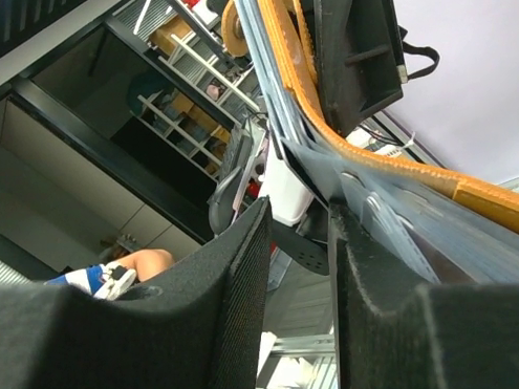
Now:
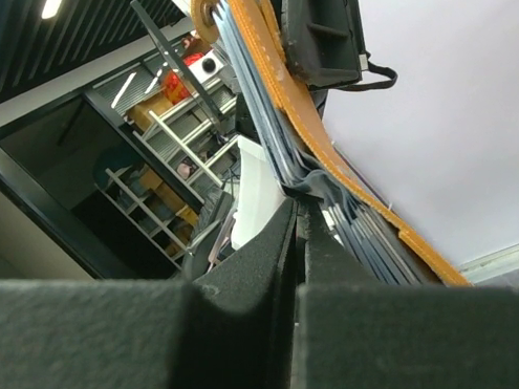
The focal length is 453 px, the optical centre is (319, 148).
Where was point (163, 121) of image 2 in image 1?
[186, 43]
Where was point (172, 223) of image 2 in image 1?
[208, 143]
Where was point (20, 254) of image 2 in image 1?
[72, 181]
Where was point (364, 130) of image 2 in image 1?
hidden
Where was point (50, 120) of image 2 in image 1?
[77, 52]
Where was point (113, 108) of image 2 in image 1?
[136, 34]
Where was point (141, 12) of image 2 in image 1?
out of view
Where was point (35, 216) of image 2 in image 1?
[79, 147]
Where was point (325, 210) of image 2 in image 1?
moved
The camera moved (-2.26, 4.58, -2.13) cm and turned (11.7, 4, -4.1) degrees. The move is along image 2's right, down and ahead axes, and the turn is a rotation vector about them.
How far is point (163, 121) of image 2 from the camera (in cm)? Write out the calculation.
In image 1: (186, 43)
Lens distortion: small
Without the rotation = (186, 43) rotated by (-11.7, -4, 4.1) degrees = (160, 126)
Shift in y = 126 - 121 = 5 px, too small to triangulate
Estimated depth: about 431.5 cm
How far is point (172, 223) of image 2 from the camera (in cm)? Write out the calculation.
In image 1: (208, 143)
Lens distortion: small
Without the rotation = (208, 143) rotated by (-11.7, -4, 4.1) degrees = (169, 228)
Shift in y = 228 - 223 = 5 px, too small to triangulate
Estimated depth: about 445.8 cm
